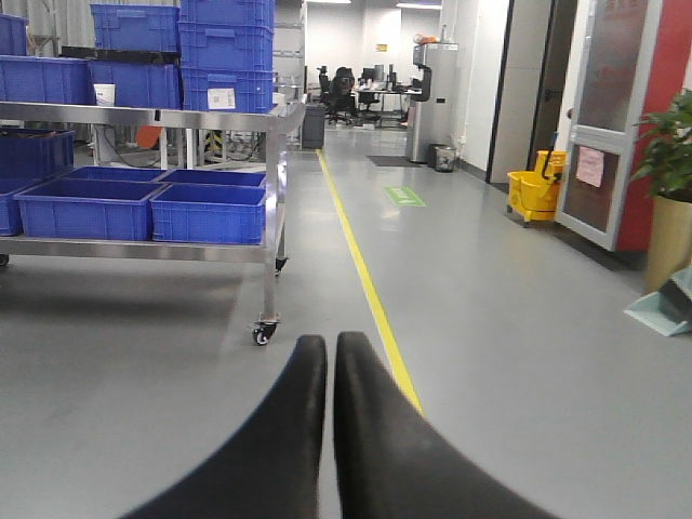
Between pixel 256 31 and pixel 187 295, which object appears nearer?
pixel 256 31

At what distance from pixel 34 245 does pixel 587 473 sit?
1.917 metres

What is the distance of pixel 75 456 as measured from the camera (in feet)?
4.706

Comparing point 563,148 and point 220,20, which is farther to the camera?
point 563,148

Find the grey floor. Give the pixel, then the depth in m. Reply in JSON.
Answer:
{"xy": [520, 356], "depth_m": 2.092}

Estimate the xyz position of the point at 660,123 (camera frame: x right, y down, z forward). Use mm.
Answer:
(1587, -549, 2646)

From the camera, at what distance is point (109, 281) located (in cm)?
255.8

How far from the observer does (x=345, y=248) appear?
10.632 feet

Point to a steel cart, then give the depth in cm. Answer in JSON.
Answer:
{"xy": [269, 217], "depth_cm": 192.6}

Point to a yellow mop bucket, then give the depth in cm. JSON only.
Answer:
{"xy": [531, 191], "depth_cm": 386.4}

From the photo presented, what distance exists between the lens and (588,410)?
178.1cm

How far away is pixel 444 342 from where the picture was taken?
2.166 metres

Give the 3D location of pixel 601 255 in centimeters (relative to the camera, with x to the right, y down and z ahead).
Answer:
(167.1, 12.4, 339.1)

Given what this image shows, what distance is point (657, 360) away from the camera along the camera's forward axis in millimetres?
2130

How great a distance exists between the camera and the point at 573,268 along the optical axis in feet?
10.249

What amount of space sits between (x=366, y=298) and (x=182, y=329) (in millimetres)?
854

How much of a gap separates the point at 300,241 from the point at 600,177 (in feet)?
6.017

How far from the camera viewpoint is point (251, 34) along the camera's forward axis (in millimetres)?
1929

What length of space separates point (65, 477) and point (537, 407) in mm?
1411

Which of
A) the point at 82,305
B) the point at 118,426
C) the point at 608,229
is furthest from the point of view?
the point at 608,229
